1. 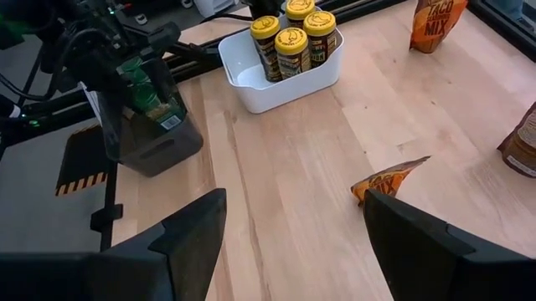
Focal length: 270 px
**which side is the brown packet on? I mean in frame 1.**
right

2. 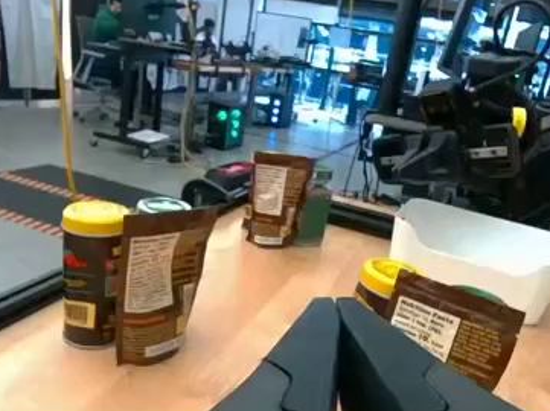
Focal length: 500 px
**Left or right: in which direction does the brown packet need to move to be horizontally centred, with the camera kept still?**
right

